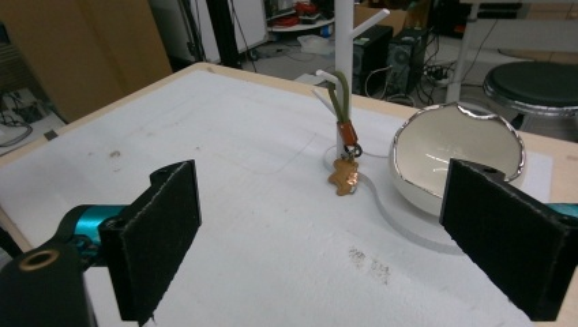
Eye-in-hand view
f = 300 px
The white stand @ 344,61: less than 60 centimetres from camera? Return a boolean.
true
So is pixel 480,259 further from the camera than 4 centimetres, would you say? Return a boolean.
true
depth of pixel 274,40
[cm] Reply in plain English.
Pixel 274,40 appears at a camera distance of 291.8 centimetres.
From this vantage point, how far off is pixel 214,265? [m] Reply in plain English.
In camera coordinates, pixel 214,265 has a depth of 0.339 metres.
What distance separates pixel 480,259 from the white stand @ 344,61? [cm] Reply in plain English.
The estimated distance from the white stand @ 344,61 to pixel 480,259 is 30.0 centimetres.
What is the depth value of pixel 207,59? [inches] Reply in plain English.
The depth of pixel 207,59 is 85.1 inches.
